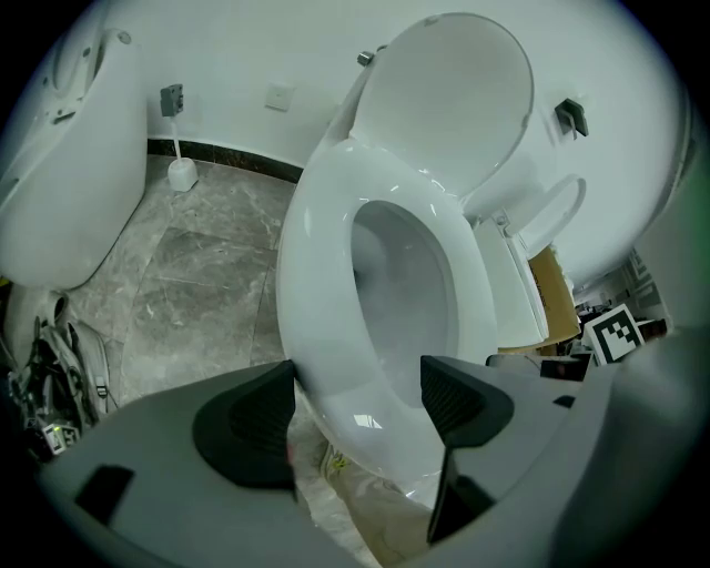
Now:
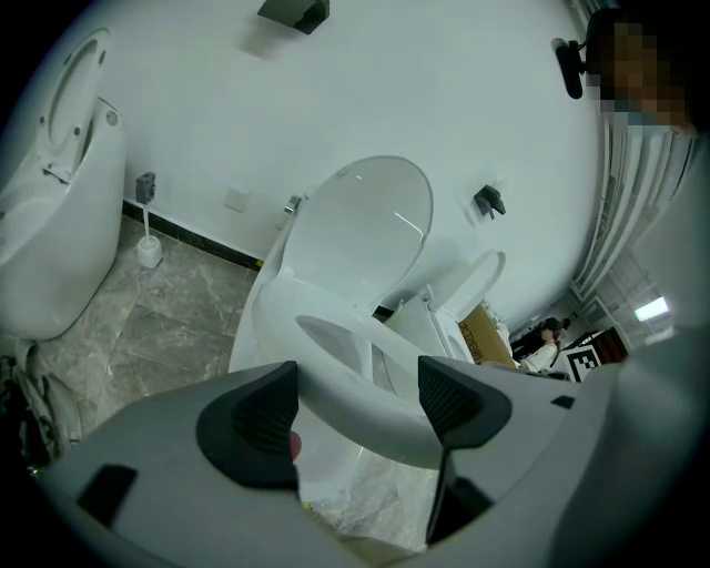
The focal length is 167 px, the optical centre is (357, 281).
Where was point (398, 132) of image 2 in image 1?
out of view
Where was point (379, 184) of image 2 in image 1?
[472, 44]
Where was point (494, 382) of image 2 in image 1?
on the gripper
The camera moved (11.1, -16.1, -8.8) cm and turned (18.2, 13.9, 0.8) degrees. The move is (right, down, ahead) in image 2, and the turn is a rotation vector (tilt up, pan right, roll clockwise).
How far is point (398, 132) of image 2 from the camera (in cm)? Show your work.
Match in image 1: out of view, so can't triangulate
Depth ≈ 47.9 cm
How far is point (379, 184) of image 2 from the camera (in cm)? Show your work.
Match in image 1: (472, 44)
Lens distortion: too large to triangulate
Depth ≈ 35.6 cm
